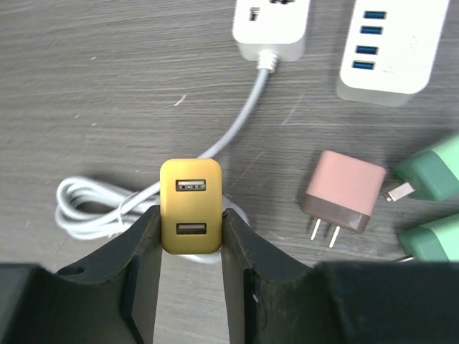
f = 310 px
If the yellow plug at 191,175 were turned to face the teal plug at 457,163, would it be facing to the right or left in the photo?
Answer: right
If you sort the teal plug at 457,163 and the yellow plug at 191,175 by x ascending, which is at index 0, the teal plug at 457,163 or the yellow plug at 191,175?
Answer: the yellow plug
